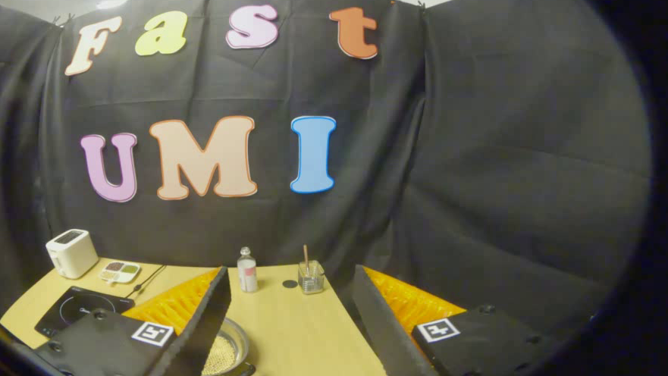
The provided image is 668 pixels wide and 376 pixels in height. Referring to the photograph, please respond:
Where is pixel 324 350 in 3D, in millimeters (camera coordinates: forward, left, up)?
(504, -2, -481)

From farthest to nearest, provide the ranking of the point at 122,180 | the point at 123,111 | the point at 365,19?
1. the point at 365,19
2. the point at 122,180
3. the point at 123,111

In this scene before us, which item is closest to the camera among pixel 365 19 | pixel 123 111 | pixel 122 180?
pixel 123 111

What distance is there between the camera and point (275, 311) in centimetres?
66.4

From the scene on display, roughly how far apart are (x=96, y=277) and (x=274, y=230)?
814 millimetres

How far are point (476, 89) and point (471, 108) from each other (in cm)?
8.0

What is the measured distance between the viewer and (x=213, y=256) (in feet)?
2.869

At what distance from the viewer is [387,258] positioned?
1.101 meters

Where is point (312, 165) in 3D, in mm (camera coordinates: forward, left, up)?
(891, 77, 93)

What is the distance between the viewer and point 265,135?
80.7 centimetres

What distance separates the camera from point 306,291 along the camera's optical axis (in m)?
0.776

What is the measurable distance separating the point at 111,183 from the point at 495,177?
1.358m

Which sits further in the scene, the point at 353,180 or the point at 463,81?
the point at 353,180

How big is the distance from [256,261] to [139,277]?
0.508m

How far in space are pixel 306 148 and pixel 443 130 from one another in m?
0.513

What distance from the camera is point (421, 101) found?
0.883 metres

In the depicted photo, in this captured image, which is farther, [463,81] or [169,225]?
[169,225]

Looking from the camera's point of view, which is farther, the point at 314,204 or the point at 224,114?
the point at 314,204

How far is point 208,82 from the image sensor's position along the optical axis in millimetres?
690

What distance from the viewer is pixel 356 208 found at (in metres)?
0.992

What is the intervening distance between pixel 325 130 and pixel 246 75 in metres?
0.368

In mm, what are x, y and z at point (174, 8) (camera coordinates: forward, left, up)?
(544, 588, 805)

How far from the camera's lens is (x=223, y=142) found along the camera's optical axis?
0.765 metres
